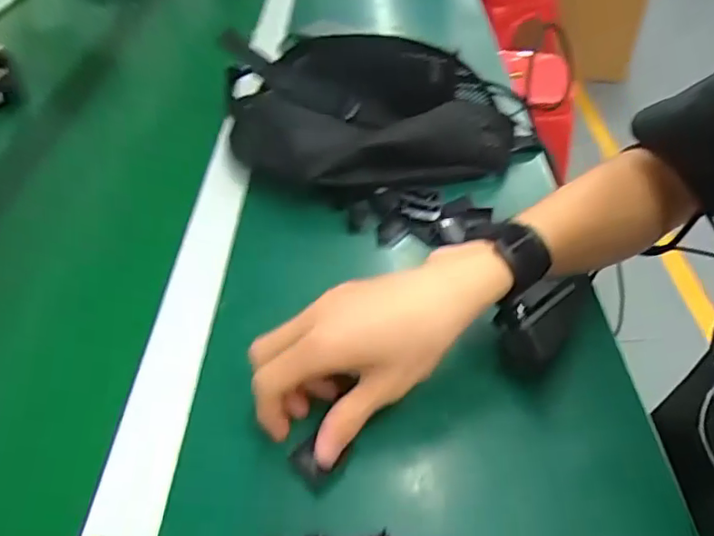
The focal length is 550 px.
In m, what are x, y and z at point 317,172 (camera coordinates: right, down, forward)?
(-0.033, -0.085, 0.490)

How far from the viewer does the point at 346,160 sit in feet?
1.610

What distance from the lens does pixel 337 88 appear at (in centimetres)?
59.7

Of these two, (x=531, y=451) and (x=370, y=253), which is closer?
(x=531, y=451)

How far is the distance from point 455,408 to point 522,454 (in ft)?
0.163

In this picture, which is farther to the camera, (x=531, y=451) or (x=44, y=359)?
(x=44, y=359)

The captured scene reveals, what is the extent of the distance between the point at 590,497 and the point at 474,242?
171mm

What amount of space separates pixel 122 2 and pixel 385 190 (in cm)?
78.4

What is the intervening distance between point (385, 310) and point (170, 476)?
0.159 meters

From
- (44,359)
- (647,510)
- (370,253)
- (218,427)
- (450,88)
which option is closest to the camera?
(647,510)

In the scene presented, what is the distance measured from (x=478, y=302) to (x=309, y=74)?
14.84 inches

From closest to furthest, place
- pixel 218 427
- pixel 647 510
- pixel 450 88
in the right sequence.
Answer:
pixel 647 510
pixel 218 427
pixel 450 88

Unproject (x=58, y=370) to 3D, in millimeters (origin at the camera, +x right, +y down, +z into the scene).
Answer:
(-473, 163, 927)

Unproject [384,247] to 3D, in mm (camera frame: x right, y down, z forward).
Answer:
(24, -18, 472)

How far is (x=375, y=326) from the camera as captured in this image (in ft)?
1.028

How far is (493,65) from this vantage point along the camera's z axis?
1.247 metres

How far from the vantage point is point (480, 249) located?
1.127ft

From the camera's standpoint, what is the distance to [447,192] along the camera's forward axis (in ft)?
1.644

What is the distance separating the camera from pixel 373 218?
0.483 meters

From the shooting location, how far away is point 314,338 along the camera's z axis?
12.50 inches

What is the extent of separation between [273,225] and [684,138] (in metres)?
0.322

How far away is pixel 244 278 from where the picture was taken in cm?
45.0

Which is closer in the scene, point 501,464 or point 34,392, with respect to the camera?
point 501,464
